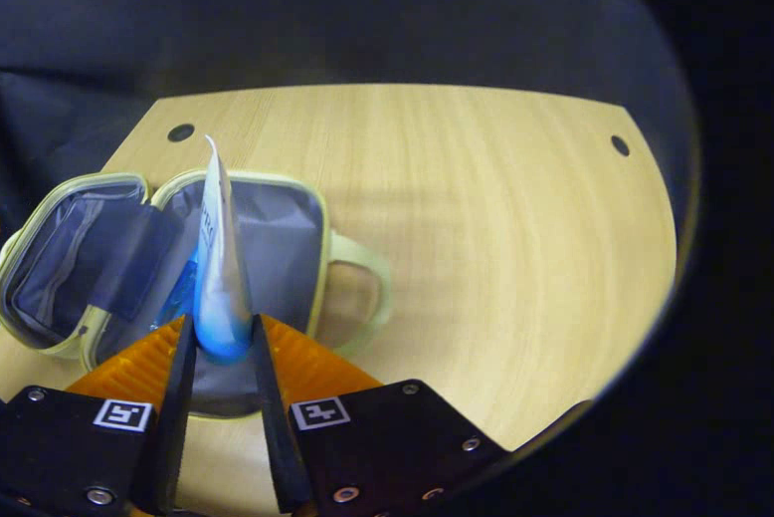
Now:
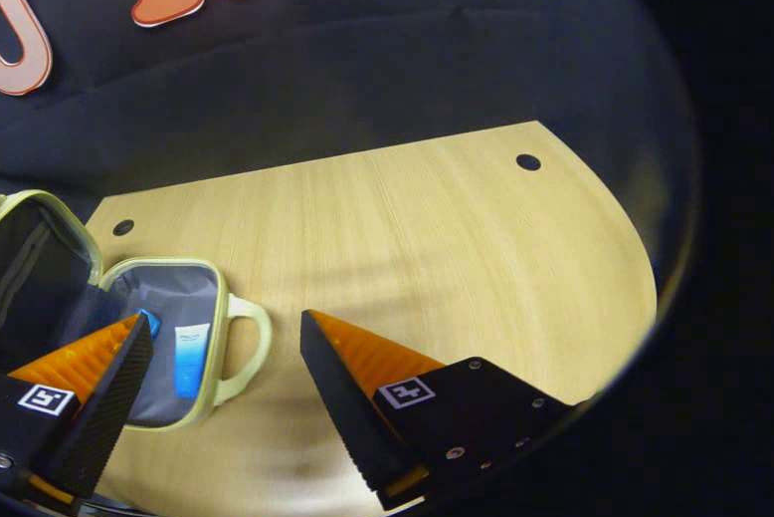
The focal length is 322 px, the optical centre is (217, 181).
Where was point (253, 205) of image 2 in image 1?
[343, 124]
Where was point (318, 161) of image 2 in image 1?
[416, 88]
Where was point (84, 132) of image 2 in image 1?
[147, 23]
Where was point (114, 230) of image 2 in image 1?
[169, 136]
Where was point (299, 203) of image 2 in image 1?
[398, 130]
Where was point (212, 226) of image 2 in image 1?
[293, 142]
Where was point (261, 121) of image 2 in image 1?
[365, 29]
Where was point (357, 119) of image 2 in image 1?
[467, 50]
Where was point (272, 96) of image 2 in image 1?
[383, 3]
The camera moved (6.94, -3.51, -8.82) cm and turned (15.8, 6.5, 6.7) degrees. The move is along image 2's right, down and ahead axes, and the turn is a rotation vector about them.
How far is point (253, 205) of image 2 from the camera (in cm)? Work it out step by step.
Match in image 1: (343, 124)
Lens distortion: too large to triangulate
Depth by eye ≈ 58.7 cm
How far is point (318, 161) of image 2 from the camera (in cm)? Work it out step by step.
Match in image 1: (416, 88)
Lens distortion: too large to triangulate
Depth by eye ≈ 61.9 cm
